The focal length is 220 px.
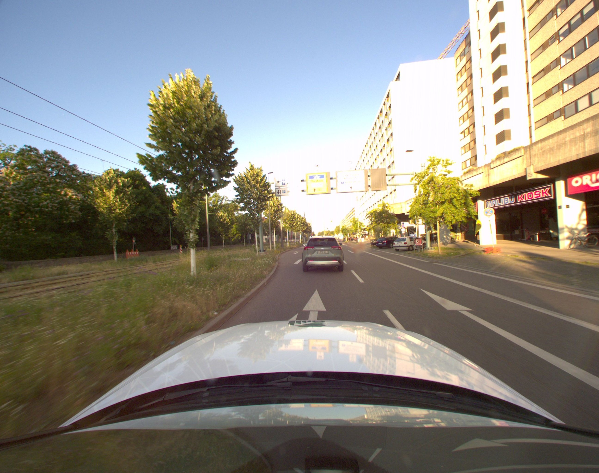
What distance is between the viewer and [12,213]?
24864 millimetres

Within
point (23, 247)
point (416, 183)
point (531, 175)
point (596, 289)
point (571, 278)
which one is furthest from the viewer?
point (23, 247)

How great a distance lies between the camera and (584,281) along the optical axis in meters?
6.58

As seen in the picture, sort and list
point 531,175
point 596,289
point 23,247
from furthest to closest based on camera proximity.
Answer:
point 23,247, point 531,175, point 596,289

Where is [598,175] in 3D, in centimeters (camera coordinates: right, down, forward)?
(1558, -313, 1185)

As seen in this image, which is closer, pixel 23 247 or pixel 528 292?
pixel 528 292

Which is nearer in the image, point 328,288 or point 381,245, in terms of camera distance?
point 328,288

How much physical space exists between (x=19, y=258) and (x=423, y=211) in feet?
122

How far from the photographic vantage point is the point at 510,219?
2426 cm

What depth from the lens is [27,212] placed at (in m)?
22.8

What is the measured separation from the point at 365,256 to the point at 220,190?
44.7 ft

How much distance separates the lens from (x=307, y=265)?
8.97 metres

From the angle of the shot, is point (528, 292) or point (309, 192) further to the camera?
point (309, 192)

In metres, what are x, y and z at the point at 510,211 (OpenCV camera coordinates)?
(22.42, -2.55, 24.29)

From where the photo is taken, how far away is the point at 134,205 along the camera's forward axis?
64.5ft

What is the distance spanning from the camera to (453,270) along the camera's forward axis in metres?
9.90

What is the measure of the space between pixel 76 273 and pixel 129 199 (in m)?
8.06

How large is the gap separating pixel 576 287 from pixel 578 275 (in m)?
2.07

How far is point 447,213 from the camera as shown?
14560mm

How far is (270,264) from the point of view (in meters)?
11.4

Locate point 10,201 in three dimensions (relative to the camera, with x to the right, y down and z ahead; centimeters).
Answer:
(-2594, -291, 1982)

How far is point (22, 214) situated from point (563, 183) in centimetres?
4711

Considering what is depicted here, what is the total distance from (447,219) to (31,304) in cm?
1837
